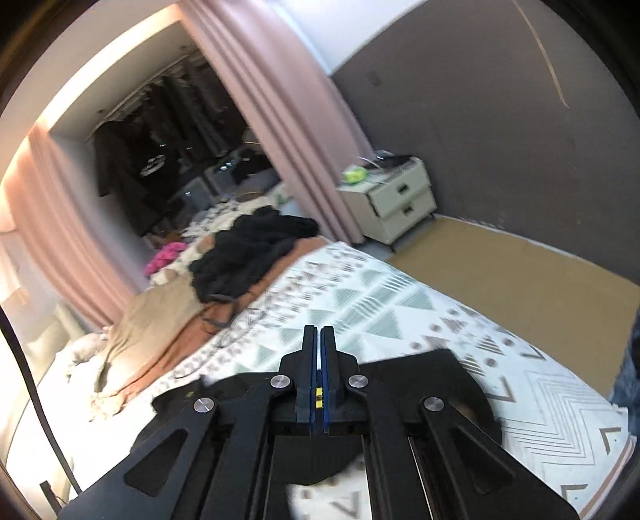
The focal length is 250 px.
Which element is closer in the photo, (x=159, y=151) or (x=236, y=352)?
(x=236, y=352)

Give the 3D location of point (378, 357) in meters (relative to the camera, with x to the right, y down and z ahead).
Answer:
(0.110, 0.158, 0.419)

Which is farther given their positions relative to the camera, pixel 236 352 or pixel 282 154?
pixel 282 154

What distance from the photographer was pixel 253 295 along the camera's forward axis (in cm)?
87.6

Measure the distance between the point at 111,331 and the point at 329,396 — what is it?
75.35 inches

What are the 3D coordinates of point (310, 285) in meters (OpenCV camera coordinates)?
(-0.019, 0.051, 0.746)

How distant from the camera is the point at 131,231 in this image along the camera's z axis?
1.56 m

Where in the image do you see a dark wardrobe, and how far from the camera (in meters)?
(160, 152), 1.586 meters

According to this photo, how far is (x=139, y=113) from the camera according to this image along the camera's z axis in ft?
4.65

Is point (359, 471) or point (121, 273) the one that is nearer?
point (359, 471)

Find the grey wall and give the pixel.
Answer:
[500,120]

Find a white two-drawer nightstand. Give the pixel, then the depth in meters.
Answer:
[396, 200], 1.299 meters

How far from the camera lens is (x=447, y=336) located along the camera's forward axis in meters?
0.36

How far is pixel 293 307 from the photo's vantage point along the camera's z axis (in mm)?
707

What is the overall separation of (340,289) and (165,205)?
5.649 ft

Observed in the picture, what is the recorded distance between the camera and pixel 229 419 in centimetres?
6.8

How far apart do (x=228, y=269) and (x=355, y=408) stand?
3.174 feet

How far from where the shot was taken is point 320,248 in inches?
35.27

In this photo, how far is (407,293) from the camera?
0.51m

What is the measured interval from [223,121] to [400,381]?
202.6cm
